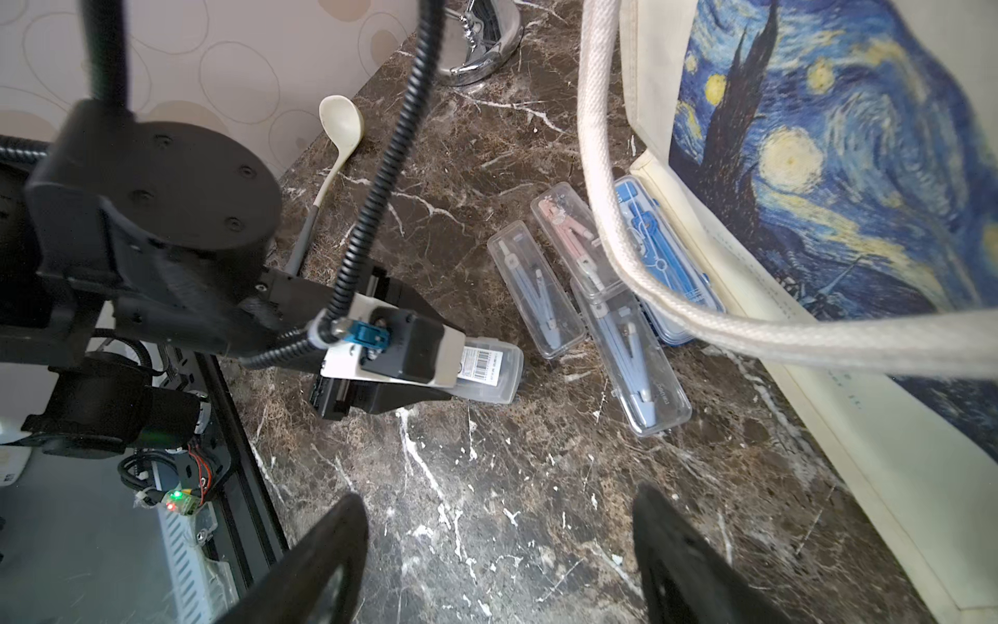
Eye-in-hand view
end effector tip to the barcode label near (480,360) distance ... 194 millimeters
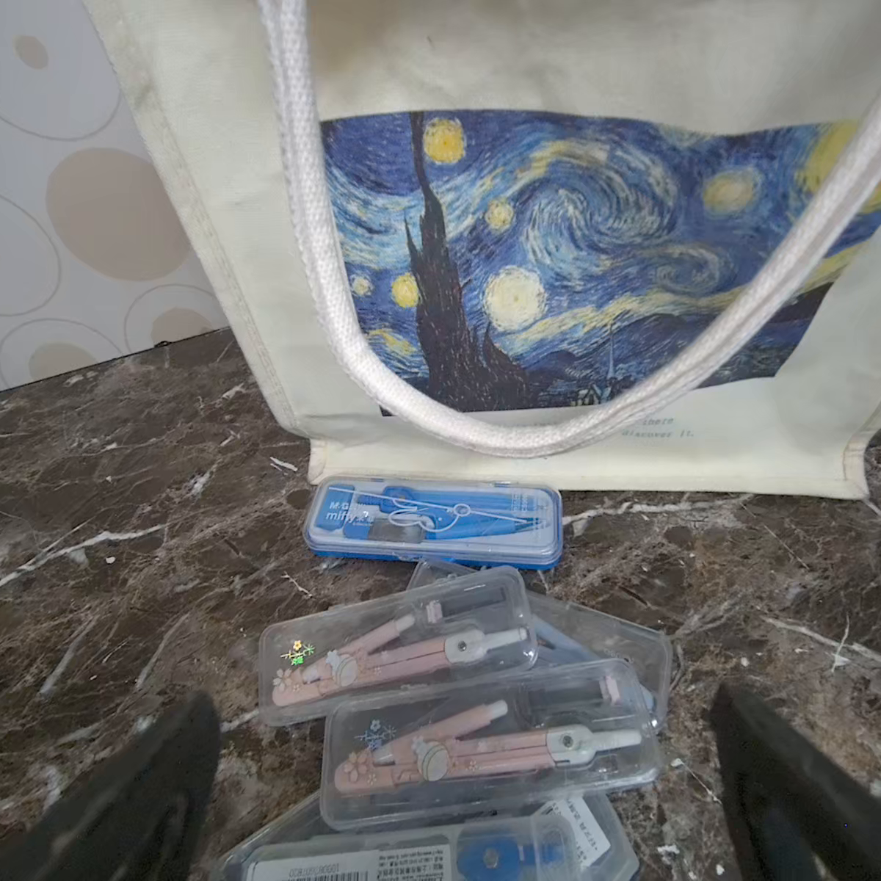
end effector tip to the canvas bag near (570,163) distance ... 192 millimeters
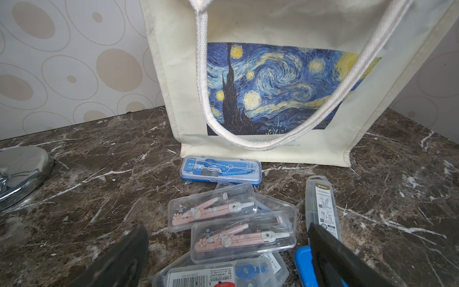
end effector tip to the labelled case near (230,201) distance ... 157 millimeters
